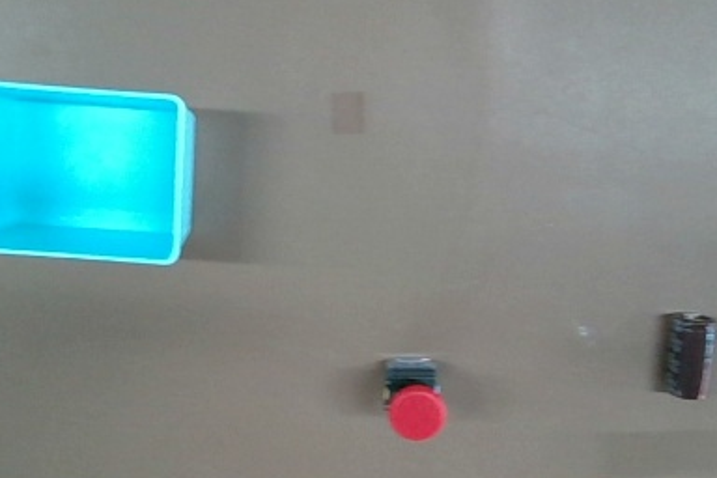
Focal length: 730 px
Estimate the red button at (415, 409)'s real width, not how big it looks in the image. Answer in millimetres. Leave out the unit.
40
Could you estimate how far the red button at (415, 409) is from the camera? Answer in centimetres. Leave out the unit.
49.7
